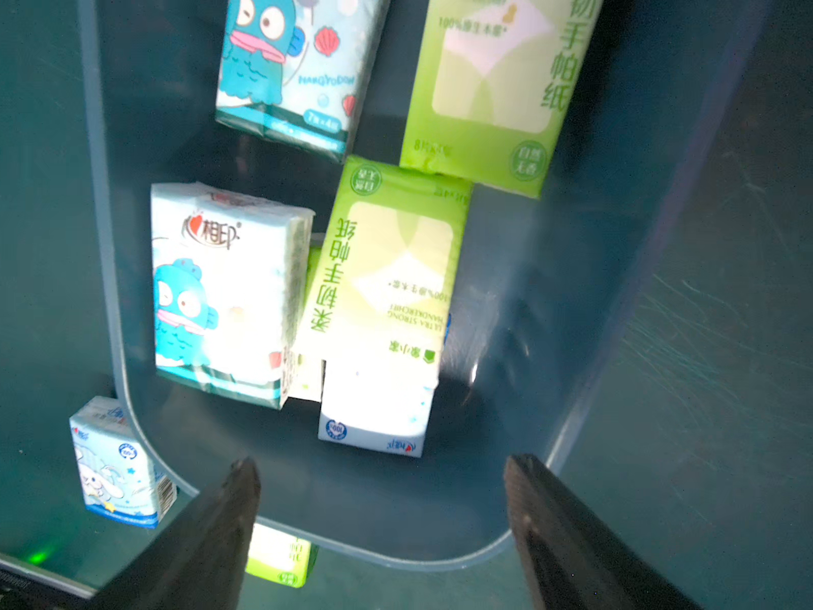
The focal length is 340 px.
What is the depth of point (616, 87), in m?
0.119
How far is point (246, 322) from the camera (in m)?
0.126
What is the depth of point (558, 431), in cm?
11.4
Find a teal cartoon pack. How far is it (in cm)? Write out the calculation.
Location: (299, 47)
Opposite edges: (223, 44), (367, 81)
Apparent size = √((367 - 223)² + (81 - 44)²) = 149 px
Physical size ≈ 5.4 cm
Depth = focal length · physical size / apparent size = 340 · 5.4 / 149 = 12.3 cm
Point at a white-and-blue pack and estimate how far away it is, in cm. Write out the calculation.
Location: (129, 492)
Opposite edges: (75, 413), (152, 528)
Apparent size = √((152 - 75)² + (528 - 413)²) = 138 px
Physical size ≈ 8.5 cm
Depth = focal length · physical size / apparent size = 340 · 8.5 / 138 = 20.9 cm
